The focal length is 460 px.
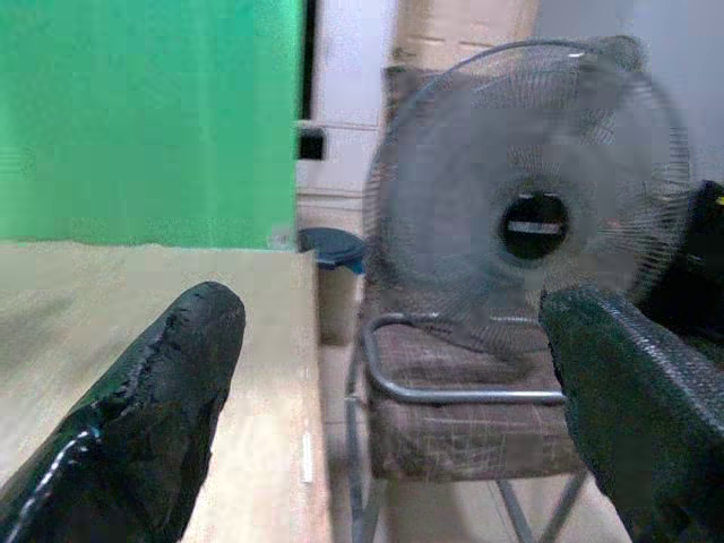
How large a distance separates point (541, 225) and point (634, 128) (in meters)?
0.17

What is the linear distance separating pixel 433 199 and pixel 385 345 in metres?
0.27

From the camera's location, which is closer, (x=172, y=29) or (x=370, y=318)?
(x=172, y=29)

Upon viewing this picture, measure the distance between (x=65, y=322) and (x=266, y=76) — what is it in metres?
0.29

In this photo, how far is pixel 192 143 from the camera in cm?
46.5

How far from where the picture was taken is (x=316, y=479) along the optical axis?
267 millimetres

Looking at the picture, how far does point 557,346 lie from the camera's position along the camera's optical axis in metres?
0.09

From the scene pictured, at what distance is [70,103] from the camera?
1.442ft

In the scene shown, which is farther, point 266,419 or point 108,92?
point 108,92

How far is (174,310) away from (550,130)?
0.61 metres

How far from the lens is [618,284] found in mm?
662

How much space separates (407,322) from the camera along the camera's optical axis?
31.27 inches

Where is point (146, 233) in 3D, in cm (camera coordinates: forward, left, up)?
(50.7, 24.0, 3.7)

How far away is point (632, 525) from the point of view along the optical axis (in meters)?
0.07

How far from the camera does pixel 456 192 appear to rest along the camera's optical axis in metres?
0.62

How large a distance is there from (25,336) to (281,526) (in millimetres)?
272

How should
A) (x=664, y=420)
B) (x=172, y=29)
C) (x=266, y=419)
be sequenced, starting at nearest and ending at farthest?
1. (x=664, y=420)
2. (x=266, y=419)
3. (x=172, y=29)

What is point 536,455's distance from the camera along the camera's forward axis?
65.8 cm

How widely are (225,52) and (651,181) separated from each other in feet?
1.77

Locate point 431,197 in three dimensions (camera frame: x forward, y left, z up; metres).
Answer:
(0.634, -0.096, 0.096)

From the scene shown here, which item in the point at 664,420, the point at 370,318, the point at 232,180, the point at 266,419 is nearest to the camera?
the point at 664,420

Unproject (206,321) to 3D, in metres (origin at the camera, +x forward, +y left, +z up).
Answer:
(0.083, 0.028, -0.010)

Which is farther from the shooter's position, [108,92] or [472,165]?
[472,165]
